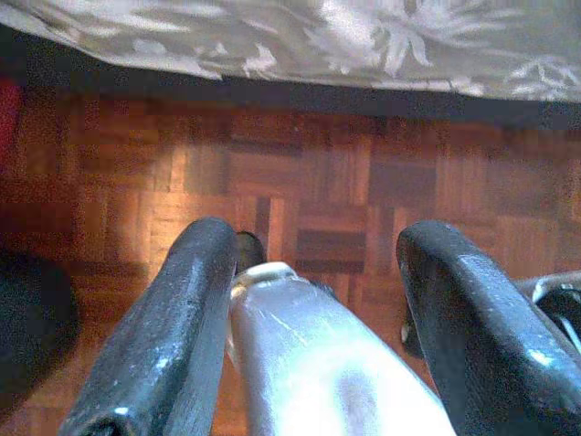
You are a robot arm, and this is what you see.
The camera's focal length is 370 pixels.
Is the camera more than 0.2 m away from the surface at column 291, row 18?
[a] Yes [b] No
a
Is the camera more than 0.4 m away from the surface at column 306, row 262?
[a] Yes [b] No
a
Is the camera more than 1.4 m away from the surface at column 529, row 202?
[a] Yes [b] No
b
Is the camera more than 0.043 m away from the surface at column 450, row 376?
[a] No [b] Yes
b
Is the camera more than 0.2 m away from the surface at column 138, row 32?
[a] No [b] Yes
b
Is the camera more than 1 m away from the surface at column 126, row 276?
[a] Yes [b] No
b
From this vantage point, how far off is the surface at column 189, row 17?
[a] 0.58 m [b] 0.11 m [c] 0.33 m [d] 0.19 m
c
